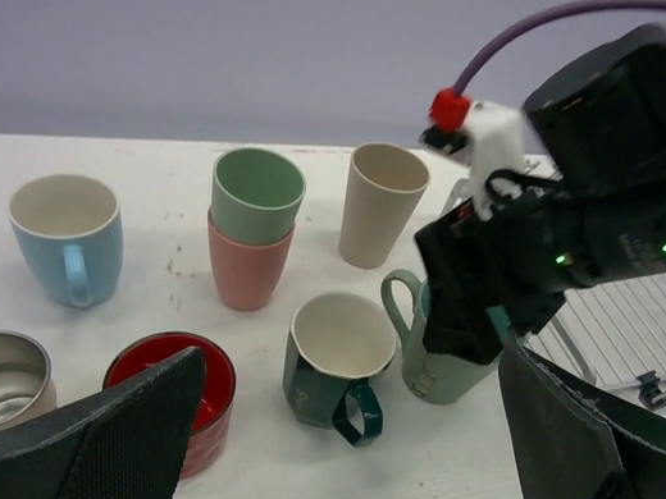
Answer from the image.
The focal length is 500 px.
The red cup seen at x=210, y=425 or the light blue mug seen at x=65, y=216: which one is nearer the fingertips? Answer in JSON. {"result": "red cup"}
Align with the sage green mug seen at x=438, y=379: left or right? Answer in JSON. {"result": "right"}
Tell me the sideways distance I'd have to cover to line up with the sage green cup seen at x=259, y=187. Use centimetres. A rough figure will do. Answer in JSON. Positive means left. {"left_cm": 10}
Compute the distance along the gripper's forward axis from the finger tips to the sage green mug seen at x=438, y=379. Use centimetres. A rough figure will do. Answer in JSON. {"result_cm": 17}
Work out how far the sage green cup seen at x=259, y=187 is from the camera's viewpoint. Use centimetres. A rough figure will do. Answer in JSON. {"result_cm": 45}
